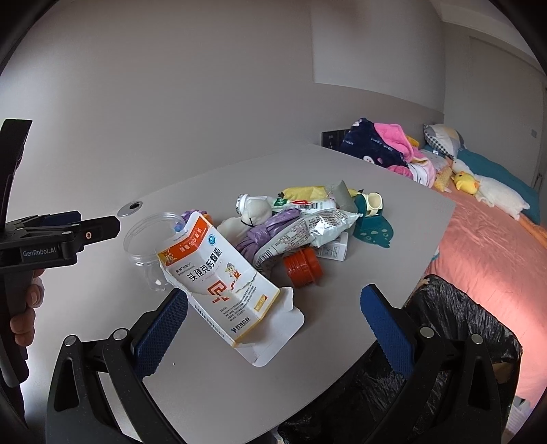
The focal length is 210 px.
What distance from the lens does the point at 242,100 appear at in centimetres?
45.2

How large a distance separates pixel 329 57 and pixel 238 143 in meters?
0.453

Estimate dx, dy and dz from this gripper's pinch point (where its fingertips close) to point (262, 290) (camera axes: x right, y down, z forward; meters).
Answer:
(-0.011, 0.013, 0.038)

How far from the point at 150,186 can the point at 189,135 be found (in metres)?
0.151

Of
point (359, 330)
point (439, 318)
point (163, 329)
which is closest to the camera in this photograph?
point (163, 329)

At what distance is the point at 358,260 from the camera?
246 millimetres

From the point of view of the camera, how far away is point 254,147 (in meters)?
0.544

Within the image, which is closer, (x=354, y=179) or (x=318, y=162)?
(x=354, y=179)

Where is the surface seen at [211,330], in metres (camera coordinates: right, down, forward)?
(-0.061, 0.098, 0.184)

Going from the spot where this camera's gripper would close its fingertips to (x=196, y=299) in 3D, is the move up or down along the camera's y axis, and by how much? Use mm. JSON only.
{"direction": "down", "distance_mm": 22}

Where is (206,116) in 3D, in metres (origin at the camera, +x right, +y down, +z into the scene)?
(-0.157, -0.267, 0.422)

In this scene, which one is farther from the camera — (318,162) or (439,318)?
(318,162)

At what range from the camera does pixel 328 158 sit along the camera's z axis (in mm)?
539

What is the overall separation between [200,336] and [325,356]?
0.392 ft

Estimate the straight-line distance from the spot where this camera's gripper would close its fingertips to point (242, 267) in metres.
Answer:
0.054

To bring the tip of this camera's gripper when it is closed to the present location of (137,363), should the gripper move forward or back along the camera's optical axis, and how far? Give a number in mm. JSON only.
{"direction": "back", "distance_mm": 76}

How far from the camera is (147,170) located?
15.69 inches

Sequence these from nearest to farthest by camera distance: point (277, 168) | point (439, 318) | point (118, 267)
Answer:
point (118, 267) < point (439, 318) < point (277, 168)

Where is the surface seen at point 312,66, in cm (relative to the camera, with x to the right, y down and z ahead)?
(12.0, -51.3, 50.0)

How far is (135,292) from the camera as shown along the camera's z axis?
0.215 m

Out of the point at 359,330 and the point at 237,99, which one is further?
the point at 237,99

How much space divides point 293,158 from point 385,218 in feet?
1.037

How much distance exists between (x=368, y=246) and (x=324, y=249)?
70 mm

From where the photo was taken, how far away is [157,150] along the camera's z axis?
1.286 ft

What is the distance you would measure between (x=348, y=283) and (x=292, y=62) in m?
0.594

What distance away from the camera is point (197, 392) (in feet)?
0.432

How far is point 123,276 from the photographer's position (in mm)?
236
